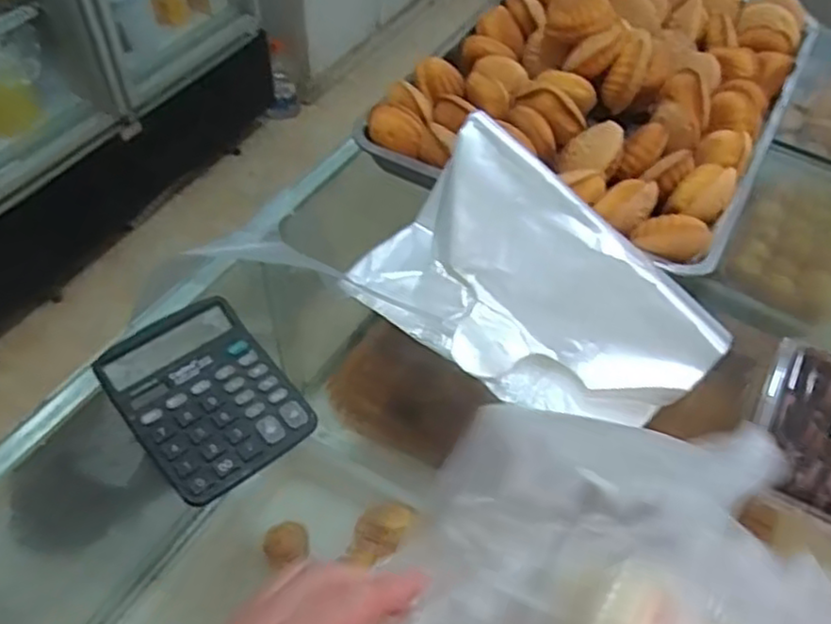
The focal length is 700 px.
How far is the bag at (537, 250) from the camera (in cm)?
63.0
